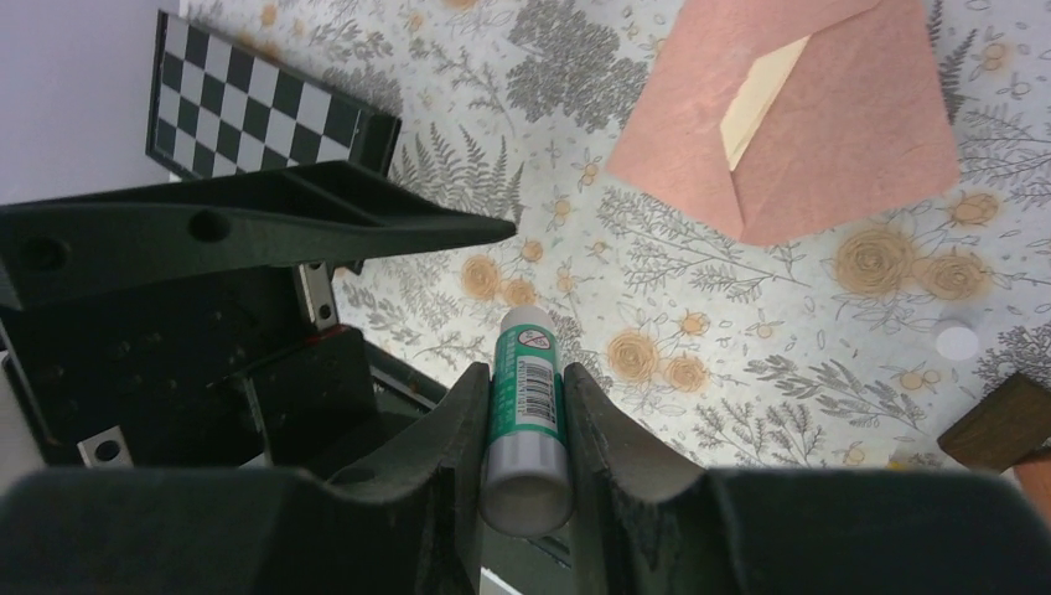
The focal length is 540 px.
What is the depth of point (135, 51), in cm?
61.5
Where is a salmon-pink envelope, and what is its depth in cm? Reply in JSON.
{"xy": [848, 158], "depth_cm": 31.7}
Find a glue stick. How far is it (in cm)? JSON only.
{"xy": [527, 492], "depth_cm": 10.5}
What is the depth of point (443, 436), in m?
0.09
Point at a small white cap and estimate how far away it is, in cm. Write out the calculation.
Location: (957, 346)
Edges: (956, 320), (956, 360)
Apparent size = 360 − 320 = 40 px
True size ≈ 2.2 cm
Distance = focal length × true size / apparent size = 540 × 2.2 / 40 = 29.7 cm
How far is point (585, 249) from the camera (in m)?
0.42
